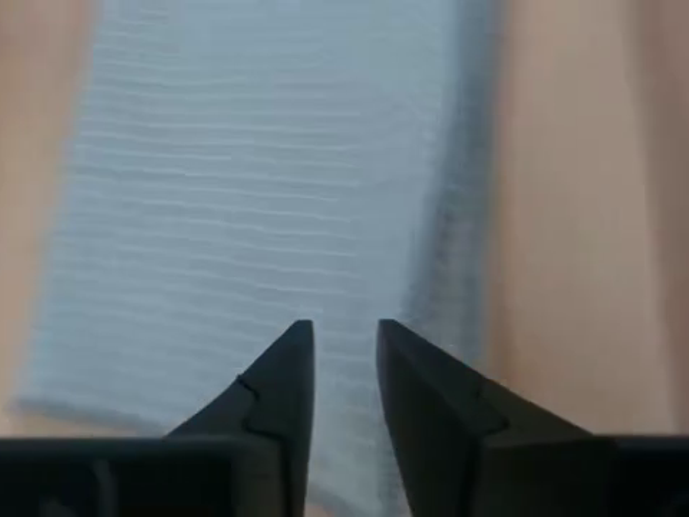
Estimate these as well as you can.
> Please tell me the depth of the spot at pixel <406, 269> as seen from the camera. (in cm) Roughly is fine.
It's about 17 cm away.
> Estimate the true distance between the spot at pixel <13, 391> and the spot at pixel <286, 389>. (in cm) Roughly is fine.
Straight line: 19 cm.
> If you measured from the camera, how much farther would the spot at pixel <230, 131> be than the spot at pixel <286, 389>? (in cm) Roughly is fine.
by 13 cm
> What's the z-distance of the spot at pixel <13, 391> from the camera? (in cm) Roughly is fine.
That's 19 cm.
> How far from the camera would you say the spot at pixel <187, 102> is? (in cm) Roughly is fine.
Looks like 20 cm.
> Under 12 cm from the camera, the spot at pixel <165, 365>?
No
